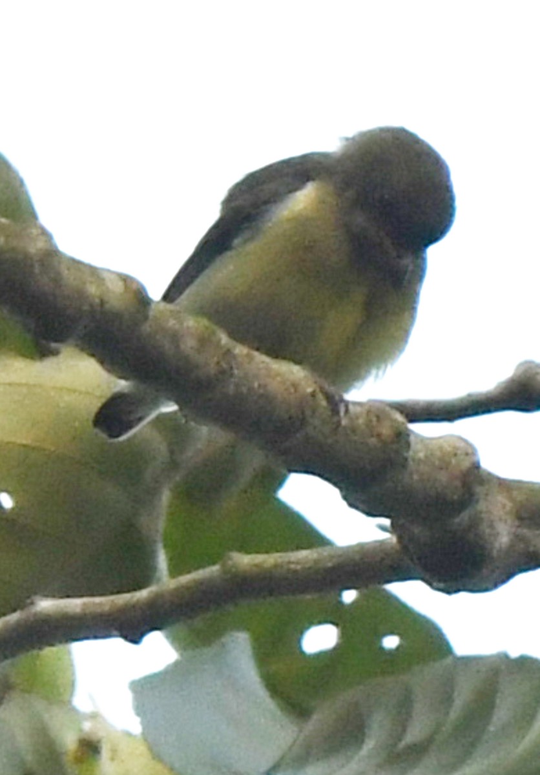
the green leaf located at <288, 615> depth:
0.440 m.
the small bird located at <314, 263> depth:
0.474 m.
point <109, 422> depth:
0.412 m.
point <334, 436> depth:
0.351 m.
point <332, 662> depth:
0.430 m.
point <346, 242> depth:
0.480 m.
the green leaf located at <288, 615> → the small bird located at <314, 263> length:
0.074 m.
